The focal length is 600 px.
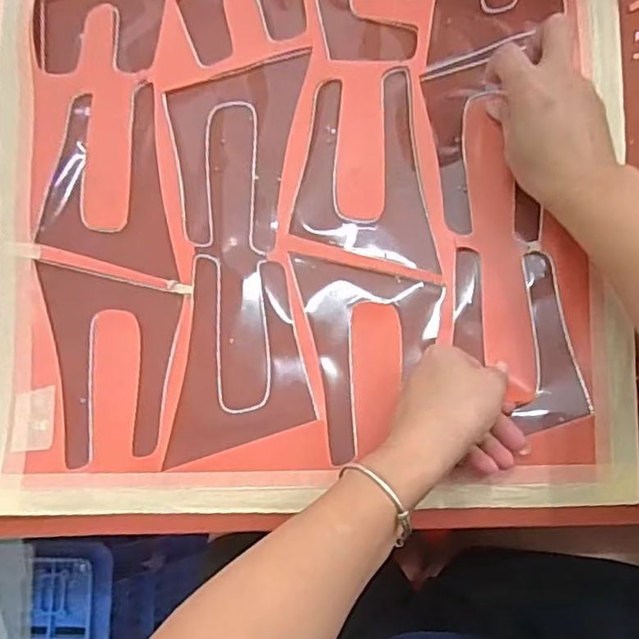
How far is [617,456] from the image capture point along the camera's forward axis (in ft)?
1.25

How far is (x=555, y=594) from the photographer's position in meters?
0.49

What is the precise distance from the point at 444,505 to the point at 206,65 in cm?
38.2

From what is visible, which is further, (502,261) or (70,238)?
(70,238)

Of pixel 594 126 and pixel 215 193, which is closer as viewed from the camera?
pixel 594 126

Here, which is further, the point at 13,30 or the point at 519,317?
the point at 13,30

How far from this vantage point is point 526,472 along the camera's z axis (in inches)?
15.52

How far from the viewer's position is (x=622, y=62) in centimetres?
45.0

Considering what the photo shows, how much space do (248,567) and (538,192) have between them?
291mm

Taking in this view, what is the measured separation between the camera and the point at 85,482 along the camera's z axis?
0.45m

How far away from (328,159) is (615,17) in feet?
0.78

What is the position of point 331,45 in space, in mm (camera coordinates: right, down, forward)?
(14, -204, 499)

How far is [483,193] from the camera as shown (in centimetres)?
44.7

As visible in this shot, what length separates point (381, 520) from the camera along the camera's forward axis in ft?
1.04

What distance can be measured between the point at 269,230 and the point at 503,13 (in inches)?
9.52

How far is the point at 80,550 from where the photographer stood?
0.75 metres

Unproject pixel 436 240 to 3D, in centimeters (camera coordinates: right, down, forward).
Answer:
(8.8, -5.6, 44.8)

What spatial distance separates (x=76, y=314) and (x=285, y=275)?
0.16 meters

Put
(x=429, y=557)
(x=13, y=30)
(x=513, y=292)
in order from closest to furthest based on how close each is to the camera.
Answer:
(x=513, y=292) → (x=13, y=30) → (x=429, y=557)

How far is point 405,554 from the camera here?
789mm

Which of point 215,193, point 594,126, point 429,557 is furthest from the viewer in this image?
point 429,557

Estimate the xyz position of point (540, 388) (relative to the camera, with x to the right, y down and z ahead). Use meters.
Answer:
(0.157, 0.049, 0.407)

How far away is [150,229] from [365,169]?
16.9 centimetres
